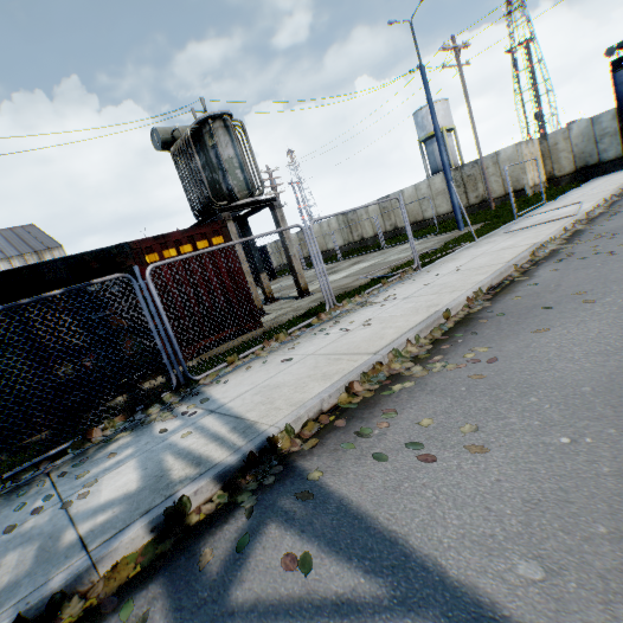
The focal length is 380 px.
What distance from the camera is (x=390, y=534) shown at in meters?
2.34

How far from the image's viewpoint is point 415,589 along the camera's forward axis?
76.7 inches

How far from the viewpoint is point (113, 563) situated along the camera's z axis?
2.74 m

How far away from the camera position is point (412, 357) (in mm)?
5193

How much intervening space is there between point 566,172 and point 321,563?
3118 centimetres

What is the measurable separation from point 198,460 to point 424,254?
40.0 feet

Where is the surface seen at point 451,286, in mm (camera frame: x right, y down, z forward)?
(2798, -494, 7773)

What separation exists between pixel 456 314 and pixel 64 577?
19.6 ft

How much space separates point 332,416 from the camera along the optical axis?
419 cm

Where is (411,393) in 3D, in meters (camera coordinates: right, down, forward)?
(1.08, 0.90, 4.14)

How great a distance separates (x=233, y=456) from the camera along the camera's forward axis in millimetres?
3542

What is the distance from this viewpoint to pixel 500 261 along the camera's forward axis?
8.66 meters

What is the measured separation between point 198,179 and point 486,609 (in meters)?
12.8

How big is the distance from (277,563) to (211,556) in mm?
563

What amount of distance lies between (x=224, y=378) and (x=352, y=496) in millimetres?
4051

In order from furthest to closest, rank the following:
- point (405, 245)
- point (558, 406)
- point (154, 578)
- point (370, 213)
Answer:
point (370, 213)
point (405, 245)
point (558, 406)
point (154, 578)

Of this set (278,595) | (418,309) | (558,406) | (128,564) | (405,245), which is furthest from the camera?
(405,245)

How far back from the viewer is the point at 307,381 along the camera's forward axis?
4.93 metres

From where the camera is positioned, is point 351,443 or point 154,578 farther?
point 351,443

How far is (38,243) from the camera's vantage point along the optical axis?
45.8m

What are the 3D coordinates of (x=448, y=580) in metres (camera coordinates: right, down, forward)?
(0.70, 1.40, 1.94)

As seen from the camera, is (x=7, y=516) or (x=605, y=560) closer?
(x=605, y=560)
